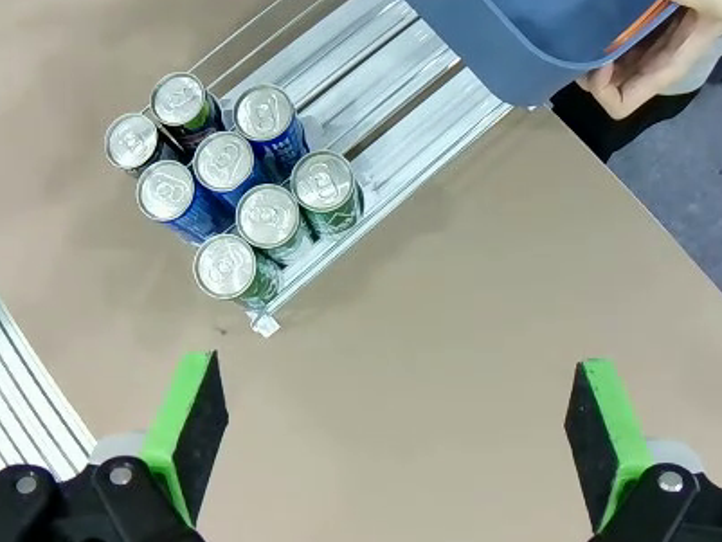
Q: In the camera image, the green can at (324, 184) is absent from which side of the blue-and-white can at (168, 193): right or left?
A: left
Q: Which has fewer pixel columns between it and the image's left edge: the green can at (324, 184) or the blue-and-white can at (168, 193)?
A: the blue-and-white can
